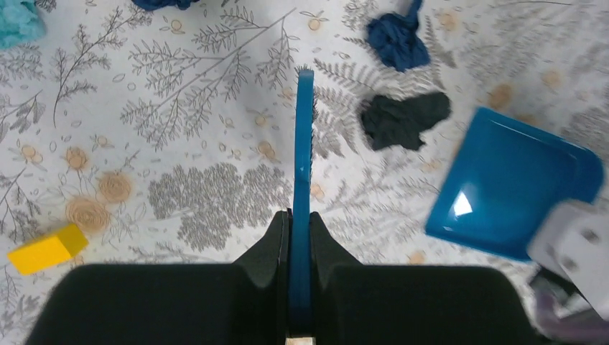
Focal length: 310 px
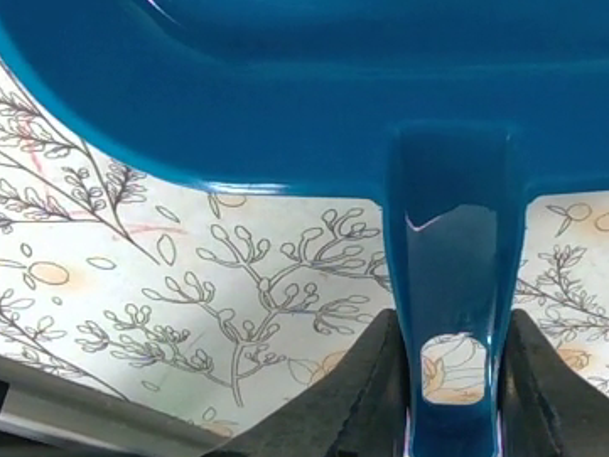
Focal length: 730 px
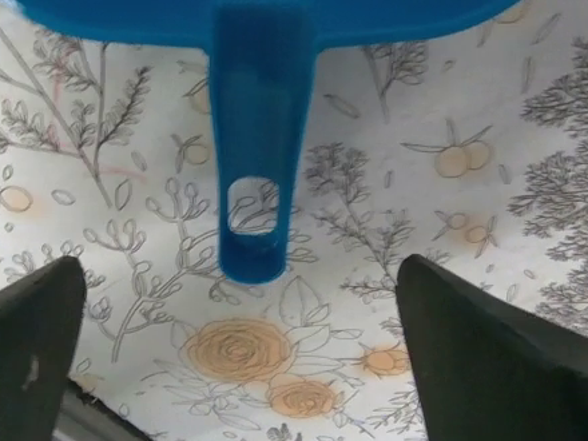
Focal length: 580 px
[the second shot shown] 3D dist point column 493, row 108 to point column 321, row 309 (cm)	10
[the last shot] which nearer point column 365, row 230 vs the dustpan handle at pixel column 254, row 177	dustpan handle at pixel column 254, row 177
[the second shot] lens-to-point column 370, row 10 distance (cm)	12
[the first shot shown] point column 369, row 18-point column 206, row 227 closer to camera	point column 369, row 18
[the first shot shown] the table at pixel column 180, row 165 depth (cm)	28
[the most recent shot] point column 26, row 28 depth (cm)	13
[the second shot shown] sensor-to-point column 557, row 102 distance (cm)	11
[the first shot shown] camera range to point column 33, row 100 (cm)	25
